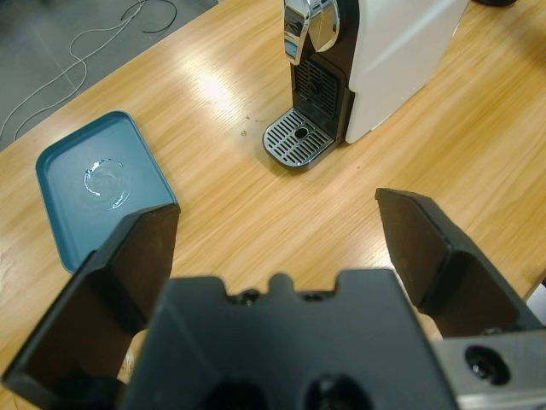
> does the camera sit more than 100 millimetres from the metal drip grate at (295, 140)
yes
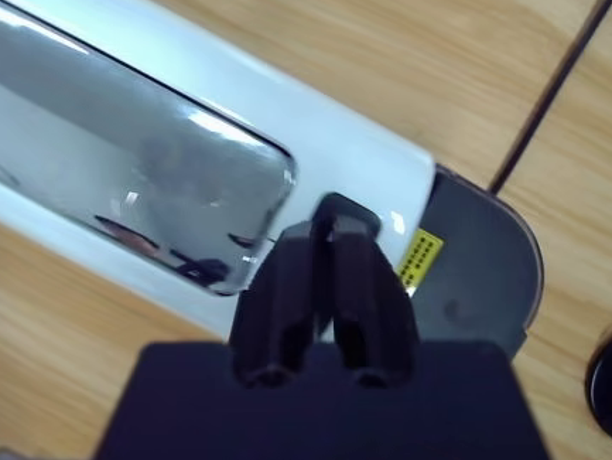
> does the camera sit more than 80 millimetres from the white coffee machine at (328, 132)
yes
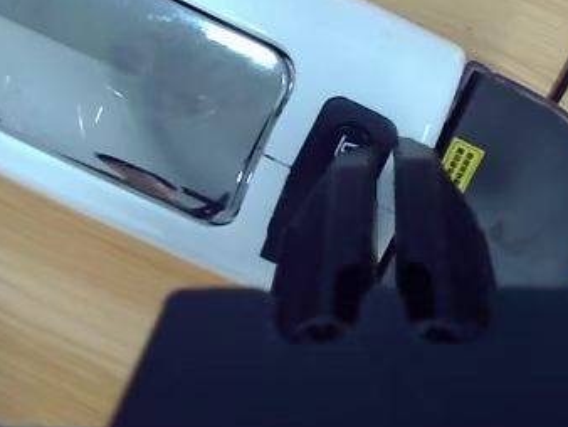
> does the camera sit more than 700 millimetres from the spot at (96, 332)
no
